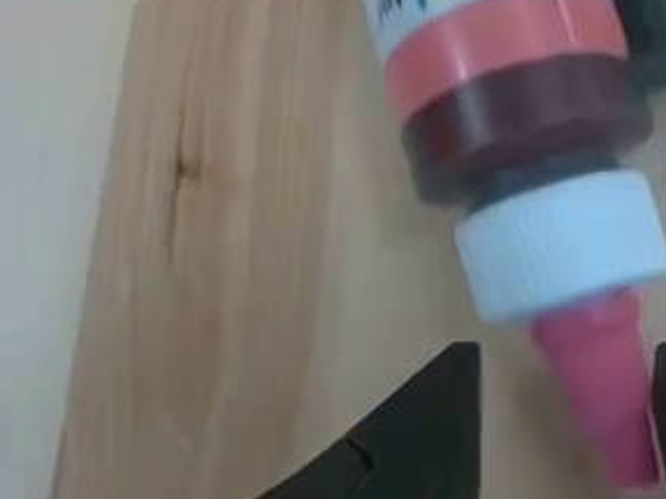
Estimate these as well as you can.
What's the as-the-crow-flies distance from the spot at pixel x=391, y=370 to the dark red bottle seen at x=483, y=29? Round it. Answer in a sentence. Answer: The distance of the spot at pixel x=391, y=370 from the dark red bottle seen at x=483, y=29 is about 6 centimetres.
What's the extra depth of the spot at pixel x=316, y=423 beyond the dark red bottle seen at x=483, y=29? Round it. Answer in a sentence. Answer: The camera's distance to the spot at pixel x=316, y=423 is greater than its distance to the dark red bottle seen at x=483, y=29 by 3 centimetres.
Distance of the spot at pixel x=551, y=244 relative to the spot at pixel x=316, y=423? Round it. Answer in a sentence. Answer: The spot at pixel x=316, y=423 and the spot at pixel x=551, y=244 sit about 5 centimetres from each other.
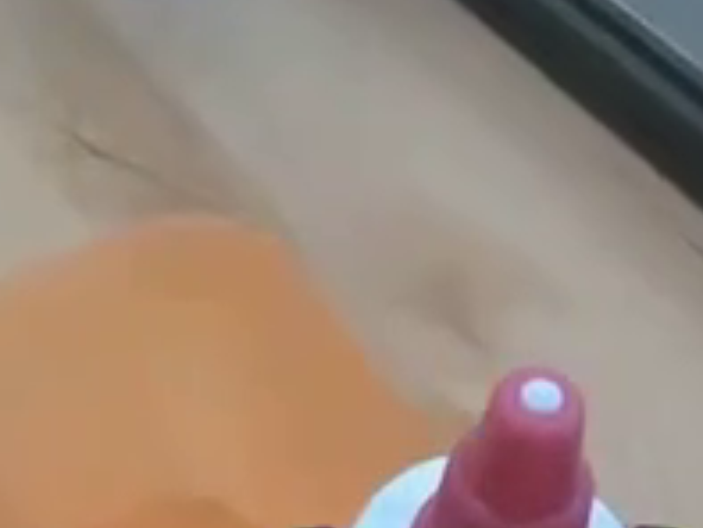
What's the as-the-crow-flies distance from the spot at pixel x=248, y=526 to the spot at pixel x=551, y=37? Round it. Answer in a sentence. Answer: The distance of the spot at pixel x=248, y=526 from the spot at pixel x=551, y=37 is about 17 centimetres.
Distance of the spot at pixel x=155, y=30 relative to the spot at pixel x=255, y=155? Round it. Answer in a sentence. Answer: The spot at pixel x=255, y=155 and the spot at pixel x=155, y=30 sit about 6 centimetres from each other.
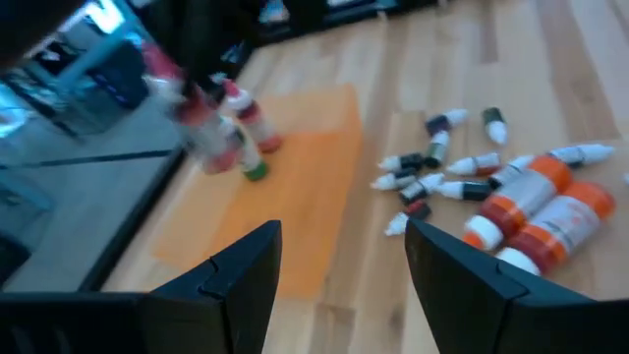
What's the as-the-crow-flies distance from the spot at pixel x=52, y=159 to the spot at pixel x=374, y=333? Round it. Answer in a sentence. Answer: The distance of the spot at pixel x=52, y=159 from the spot at pixel x=374, y=333 is about 386 centimetres.
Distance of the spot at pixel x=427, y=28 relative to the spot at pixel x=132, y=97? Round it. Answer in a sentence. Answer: The spot at pixel x=132, y=97 and the spot at pixel x=427, y=28 sit about 323 centimetres from each other.
